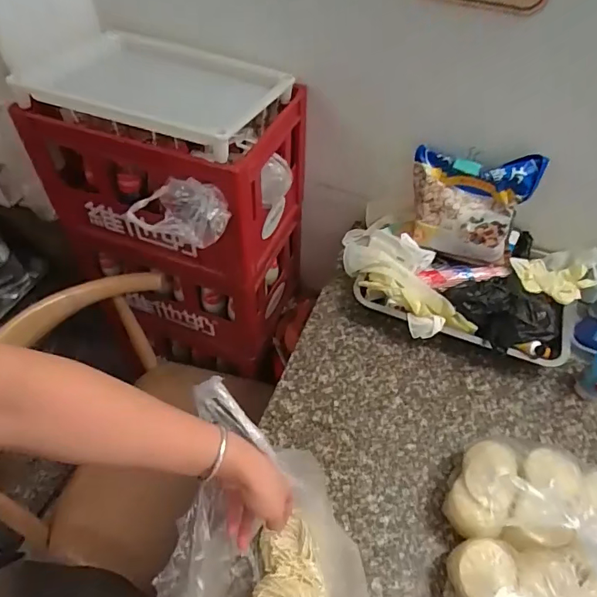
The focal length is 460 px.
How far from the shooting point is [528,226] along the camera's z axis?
2.758ft

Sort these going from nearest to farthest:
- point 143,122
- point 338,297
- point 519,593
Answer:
point 519,593, point 143,122, point 338,297

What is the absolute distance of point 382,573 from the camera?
571mm

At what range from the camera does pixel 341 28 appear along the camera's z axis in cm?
69.5

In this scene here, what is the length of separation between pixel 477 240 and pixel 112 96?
655 millimetres

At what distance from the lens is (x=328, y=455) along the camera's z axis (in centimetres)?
66.1

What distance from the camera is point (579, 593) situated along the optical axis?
48.0 centimetres

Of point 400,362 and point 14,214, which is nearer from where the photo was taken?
point 400,362

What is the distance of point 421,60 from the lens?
0.81 metres

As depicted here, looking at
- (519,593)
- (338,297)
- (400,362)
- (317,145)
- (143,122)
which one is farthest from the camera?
(317,145)

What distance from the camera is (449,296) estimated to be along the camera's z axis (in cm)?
76.4

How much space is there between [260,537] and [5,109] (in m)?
0.79

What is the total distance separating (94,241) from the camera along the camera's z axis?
3.019 ft

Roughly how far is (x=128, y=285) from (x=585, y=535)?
788 mm

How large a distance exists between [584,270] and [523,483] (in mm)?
413

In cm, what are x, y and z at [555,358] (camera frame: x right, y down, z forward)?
(40.1, 9.4, 72.5)

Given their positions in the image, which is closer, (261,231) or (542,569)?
(542,569)

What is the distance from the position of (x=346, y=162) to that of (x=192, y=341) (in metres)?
0.57

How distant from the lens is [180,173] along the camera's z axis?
70.4 cm

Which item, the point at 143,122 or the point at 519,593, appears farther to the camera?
the point at 143,122

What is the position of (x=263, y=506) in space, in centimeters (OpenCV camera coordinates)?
(-3.4, 20.2, 45.1)

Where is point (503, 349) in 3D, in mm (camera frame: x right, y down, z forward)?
(313, 77, 709)

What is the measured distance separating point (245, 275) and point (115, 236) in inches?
10.66
